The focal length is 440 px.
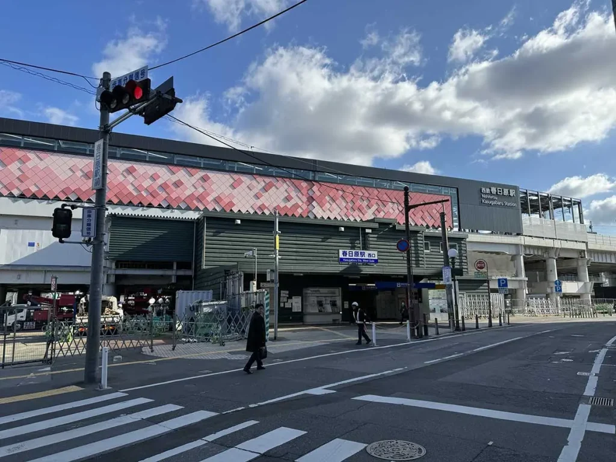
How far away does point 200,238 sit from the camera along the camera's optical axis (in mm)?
27875

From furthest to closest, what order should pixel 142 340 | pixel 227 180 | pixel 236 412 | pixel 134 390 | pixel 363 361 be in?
pixel 227 180
pixel 142 340
pixel 363 361
pixel 134 390
pixel 236 412

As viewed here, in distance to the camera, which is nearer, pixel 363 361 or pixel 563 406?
pixel 563 406

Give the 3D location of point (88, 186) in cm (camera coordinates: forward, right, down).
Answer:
(3294, -1662, -339)

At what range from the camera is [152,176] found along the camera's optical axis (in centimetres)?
3459

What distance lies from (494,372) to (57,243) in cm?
3020

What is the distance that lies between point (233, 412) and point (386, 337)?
48.3 ft

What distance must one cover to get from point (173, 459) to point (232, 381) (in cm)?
514

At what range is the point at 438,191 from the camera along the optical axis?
180ft

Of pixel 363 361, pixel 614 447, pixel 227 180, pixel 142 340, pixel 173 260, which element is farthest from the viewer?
pixel 227 180

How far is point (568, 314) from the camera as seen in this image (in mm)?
47906

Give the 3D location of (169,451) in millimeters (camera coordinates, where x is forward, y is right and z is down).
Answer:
(5457, -1737, 2762)

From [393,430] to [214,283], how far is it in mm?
20832

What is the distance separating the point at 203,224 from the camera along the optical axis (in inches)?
1017

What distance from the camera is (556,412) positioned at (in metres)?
6.90

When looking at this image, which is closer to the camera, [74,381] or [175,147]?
[74,381]

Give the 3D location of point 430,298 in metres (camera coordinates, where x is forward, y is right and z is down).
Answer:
(31.08, 8.73, 4.78)

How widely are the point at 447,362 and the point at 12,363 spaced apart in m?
12.8

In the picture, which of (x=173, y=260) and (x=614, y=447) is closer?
(x=614, y=447)

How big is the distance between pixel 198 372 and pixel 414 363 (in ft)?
19.9

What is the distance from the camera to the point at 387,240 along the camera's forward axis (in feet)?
98.4

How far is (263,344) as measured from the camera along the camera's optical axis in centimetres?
1160

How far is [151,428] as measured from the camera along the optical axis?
21.3ft
